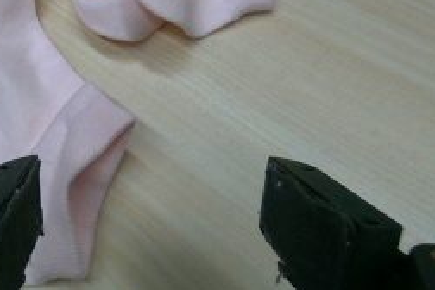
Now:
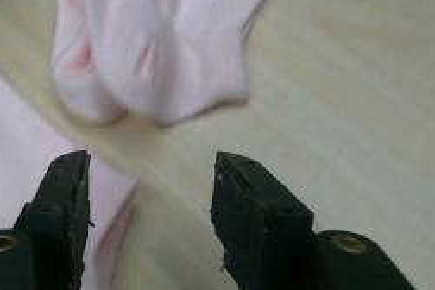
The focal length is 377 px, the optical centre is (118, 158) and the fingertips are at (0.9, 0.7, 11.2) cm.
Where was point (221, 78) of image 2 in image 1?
out of view
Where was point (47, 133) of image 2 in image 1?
[65, 72]
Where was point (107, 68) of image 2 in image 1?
out of view
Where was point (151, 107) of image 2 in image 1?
[181, 16]
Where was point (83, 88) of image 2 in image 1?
[110, 7]
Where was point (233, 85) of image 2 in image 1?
out of view
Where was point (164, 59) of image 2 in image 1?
out of view
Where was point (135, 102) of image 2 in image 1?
[167, 9]
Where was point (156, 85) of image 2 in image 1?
out of view
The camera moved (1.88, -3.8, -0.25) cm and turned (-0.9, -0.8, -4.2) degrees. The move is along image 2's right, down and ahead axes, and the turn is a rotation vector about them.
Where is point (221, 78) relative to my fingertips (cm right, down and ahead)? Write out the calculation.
Match in image 1: out of view, so can't triangulate
Depth by eye ≈ 16.9 cm
Right of the camera = (x - centre x) * depth / focal length = (221 - 118) * 16.9 / 377 = 4.6 cm
Down from the camera = (y - centre y) * depth / focal length = (78 - 158) * 16.9 / 377 = -3.6 cm
From the fingertips = (right, down, depth) - fingertips = (4.6, -3.6, 16.9) - (0.9, 0.7, 11.2) = (3.7, -4.3, 5.7) cm
Between the fingers? no
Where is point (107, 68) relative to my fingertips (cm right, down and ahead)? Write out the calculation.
Match in image 1: out of view, so can't triangulate
Depth by eye ≈ 14.8 cm
Right of the camera = (x - centre x) * depth / focal length = (107 - 118) * 14.8 / 377 = -0.4 cm
Down from the camera = (y - centre y) * depth / focal length = (68 - 158) * 14.8 / 377 = -3.5 cm
From the fingertips = (right, down, depth) - fingertips = (-0.4, -3.5, 14.8) - (0.9, 0.7, 11.2) = (-1.3, -4.2, 3.6) cm
Between the fingers? no
